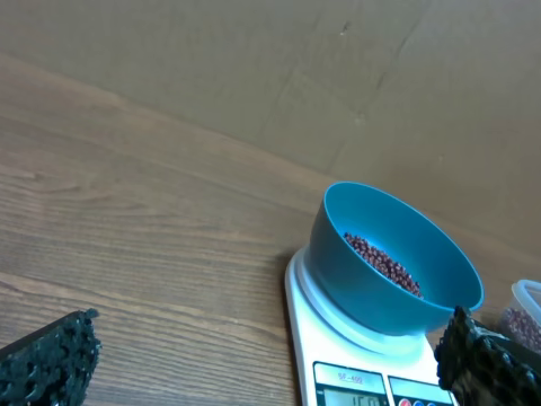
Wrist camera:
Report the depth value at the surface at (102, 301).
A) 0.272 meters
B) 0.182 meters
A) 0.272 meters
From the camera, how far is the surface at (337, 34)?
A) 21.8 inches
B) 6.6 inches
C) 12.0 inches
A) 21.8 inches
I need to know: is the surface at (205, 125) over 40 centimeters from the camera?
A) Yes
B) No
A) Yes
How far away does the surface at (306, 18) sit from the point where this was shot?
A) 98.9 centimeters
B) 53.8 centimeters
B) 53.8 centimeters
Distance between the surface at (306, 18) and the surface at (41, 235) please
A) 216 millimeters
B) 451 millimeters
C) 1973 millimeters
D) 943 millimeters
B) 451 millimeters
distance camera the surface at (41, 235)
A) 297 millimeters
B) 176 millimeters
A) 297 millimeters
